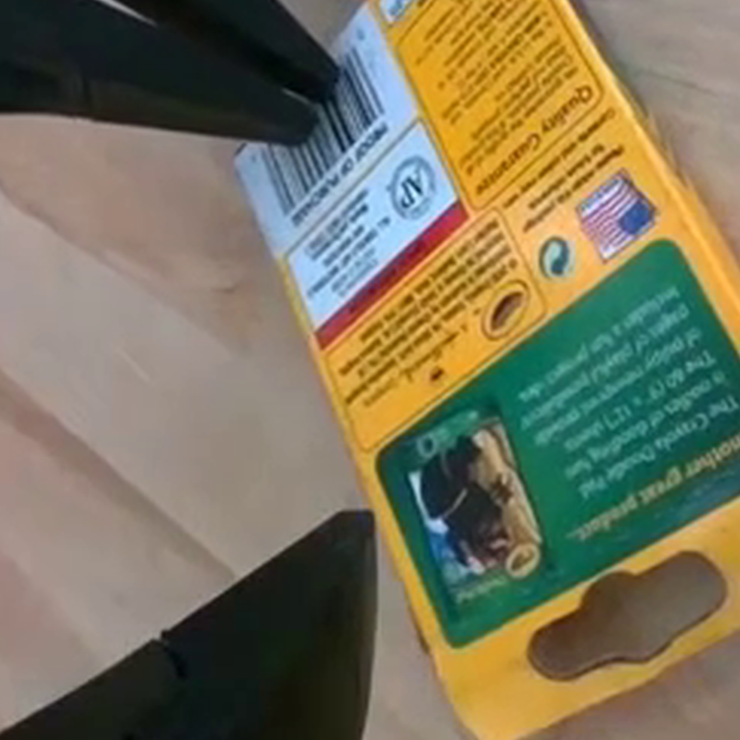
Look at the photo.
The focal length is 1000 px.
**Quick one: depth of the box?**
135 mm

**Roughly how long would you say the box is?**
110 mm

